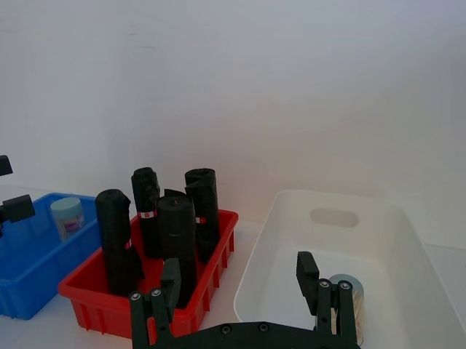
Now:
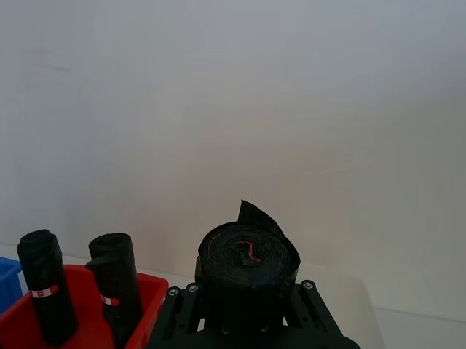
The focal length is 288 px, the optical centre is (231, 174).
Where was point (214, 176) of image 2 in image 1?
[272, 130]
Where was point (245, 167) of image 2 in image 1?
[298, 121]
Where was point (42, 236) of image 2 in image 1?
[147, 171]
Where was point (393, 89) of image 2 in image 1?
[428, 47]
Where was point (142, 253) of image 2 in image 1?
hidden
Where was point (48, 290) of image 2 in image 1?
[151, 213]
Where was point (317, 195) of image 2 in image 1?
[360, 143]
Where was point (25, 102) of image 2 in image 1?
[117, 76]
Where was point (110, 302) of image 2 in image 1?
[199, 221]
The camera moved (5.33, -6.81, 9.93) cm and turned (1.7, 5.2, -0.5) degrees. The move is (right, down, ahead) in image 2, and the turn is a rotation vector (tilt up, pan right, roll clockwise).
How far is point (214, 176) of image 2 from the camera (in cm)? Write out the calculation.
Same point in image 1: (272, 130)
Lens distortion: small
Corrected for the turn = (272, 130) rotated by (-1.7, -5.2, 0.5) degrees = (246, 139)
Disparity in y = 139 - 176 = -37 px
Pixels from centre = 139 - 174 = -35 px
Depth = (focal length * move down - pixels from centre * move ahead) / disparity = (288 * (-6.81) - (-35) * 9.93) / (-37) = (-1961.28 - (-347.55)) / (-37) = -1613.73 / (-37) = 43.6 cm
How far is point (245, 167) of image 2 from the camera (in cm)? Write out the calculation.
Same point in image 1: (298, 121)
Lens distortion: small
Corrected for the turn = (298, 121) rotated by (-1.7, -5.2, 0.5) degrees = (271, 131)
Disparity in y = 131 - 167 = -36 px
Pixels from centre = 131 - 174 = -43 px
Depth = (focal length * move down - pixels from centre * move ahead) / disparity = (288 * (-6.81) - (-43) * 9.93) / (-36) = (-1961.28 - (-426.99)) / (-36) = -1534.29 / (-36) = 42.6 cm
